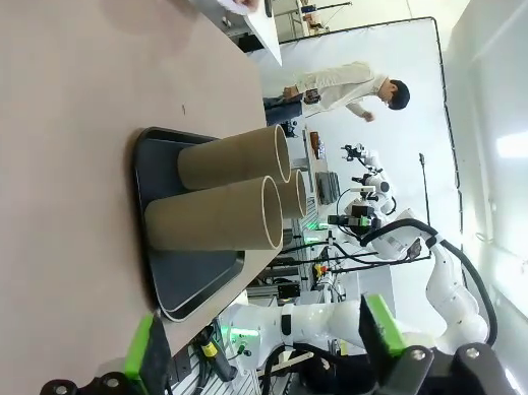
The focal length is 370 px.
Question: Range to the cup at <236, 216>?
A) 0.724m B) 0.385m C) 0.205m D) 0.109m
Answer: B

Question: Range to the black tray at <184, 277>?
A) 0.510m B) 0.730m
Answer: A

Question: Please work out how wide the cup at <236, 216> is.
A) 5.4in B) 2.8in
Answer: B

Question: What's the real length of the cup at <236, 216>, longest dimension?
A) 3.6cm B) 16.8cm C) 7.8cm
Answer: B

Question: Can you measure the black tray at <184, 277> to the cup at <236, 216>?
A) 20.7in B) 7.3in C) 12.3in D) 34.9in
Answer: B

